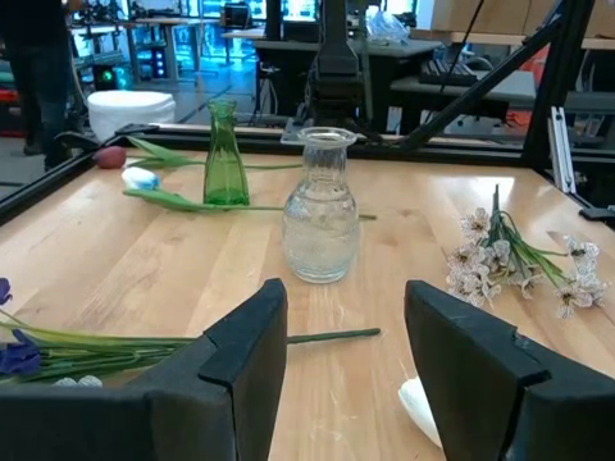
Query: To sit in the horizontal centre of the image, should the purple blossom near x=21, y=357 move right or left?
Result: right
Query: If the gripper travels 6.7 inches the way it's pointing, do its fingertips pass the point level with the purple blossom?
Result: Yes
